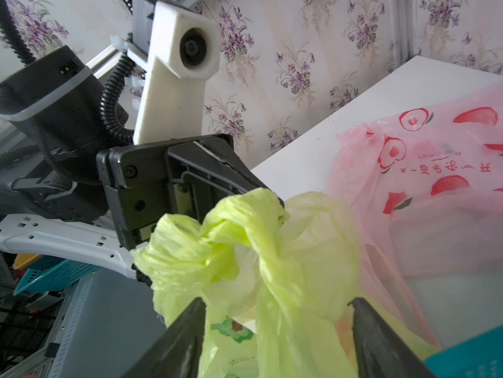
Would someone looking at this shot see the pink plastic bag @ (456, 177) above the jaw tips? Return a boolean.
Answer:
true
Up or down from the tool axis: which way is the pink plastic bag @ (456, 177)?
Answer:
down
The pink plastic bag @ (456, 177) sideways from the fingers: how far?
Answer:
right: 0.303 metres
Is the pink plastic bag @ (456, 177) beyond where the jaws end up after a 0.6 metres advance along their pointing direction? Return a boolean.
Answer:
false
